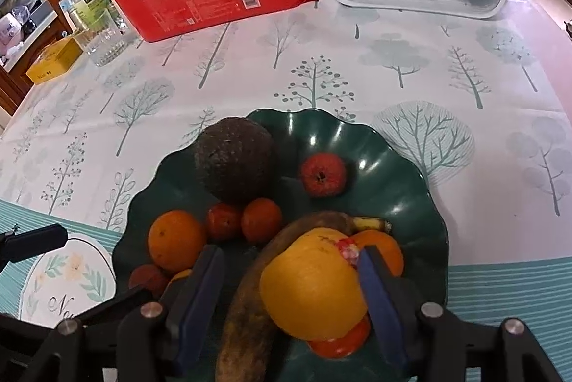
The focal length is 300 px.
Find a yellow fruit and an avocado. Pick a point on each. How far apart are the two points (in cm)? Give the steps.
Yellow fruit: pixel (309, 290), depth ~ 11.9 cm
Avocado: pixel (236, 159), depth ~ 19.3 cm
Difference across the image ~ 7.2 cm
Depth difference = 19.3 - 11.9 = 7.4 cm
Distance = sqrt(difference across the image**2 + depth difference**2) = sqrt(7.2**2 + 7.4**2) = 10.3 cm
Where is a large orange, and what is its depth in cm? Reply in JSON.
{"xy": [176, 237], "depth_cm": 19.0}
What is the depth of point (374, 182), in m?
0.21
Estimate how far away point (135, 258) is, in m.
0.21
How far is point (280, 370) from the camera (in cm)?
15.9
